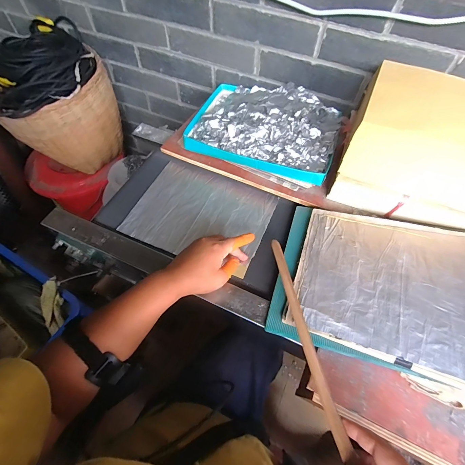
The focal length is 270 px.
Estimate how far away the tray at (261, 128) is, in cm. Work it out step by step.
Opposite edges: (190, 120), (331, 162)
Real size: about 31.8 cm
Size in pixels = sqrt((331 - 190)^2 + (162 - 120)^2) = 147 px
Distance = focal length * real size / size in pixels = 270 * 31.8 / 147 = 58.4 cm
